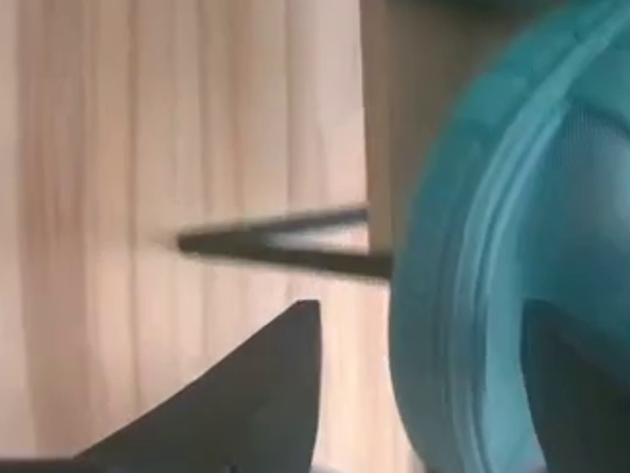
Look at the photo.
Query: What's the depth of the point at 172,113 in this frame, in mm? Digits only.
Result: 321
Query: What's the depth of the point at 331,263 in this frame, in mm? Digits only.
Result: 220
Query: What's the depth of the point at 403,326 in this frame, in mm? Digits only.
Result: 111
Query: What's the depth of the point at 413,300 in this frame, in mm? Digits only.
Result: 110
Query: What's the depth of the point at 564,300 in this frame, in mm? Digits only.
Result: 119
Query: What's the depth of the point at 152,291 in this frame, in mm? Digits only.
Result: 322
